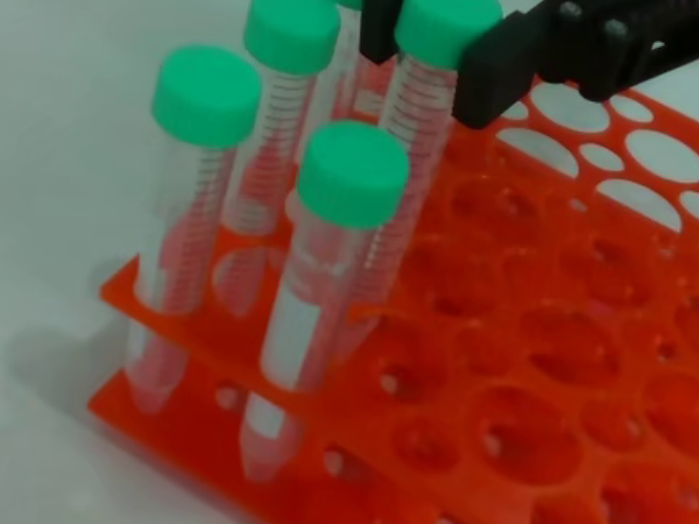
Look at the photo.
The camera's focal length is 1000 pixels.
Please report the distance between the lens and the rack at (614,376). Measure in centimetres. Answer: roughly 26.2 cm
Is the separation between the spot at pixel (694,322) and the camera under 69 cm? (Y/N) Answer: Y
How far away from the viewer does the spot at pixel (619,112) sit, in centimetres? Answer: roughly 36.2 cm
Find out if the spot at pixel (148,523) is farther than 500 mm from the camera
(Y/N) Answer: N
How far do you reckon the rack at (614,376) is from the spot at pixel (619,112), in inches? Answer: roughly 5.2 in
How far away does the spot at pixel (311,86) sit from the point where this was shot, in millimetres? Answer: roughly 233 mm
